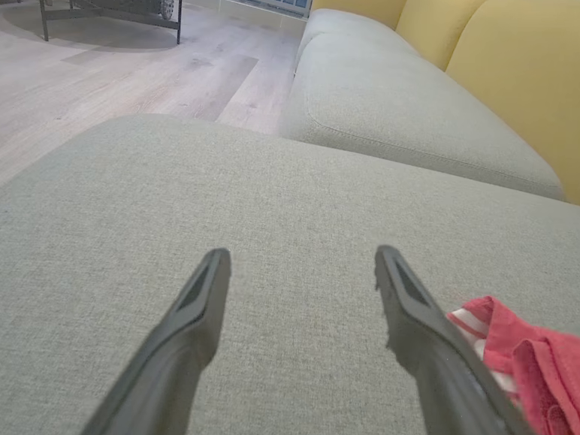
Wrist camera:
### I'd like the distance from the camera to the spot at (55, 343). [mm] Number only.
199

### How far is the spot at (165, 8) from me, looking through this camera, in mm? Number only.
2345

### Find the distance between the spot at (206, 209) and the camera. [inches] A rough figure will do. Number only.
12

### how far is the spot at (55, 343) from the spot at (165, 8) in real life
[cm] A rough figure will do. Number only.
267

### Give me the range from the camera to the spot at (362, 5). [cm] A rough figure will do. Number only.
235

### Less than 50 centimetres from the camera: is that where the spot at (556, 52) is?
Nope

